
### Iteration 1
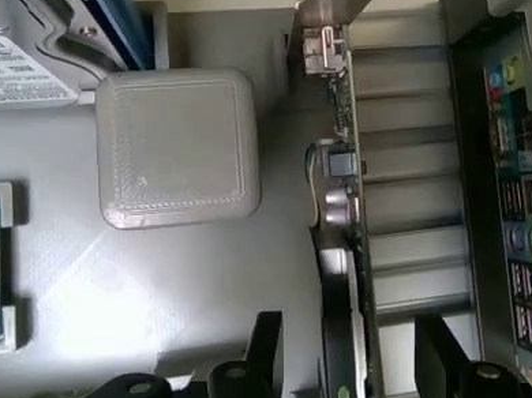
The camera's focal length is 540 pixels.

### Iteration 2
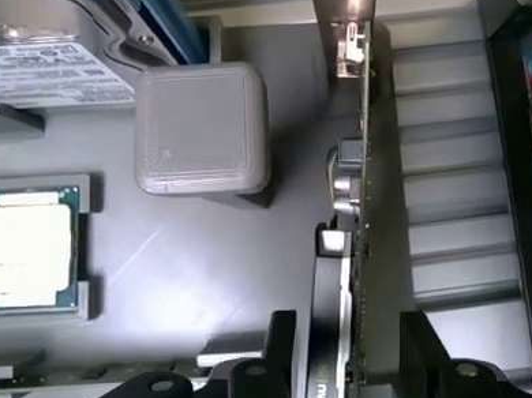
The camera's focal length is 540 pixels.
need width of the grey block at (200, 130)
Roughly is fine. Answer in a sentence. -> I'd say 28 mm.
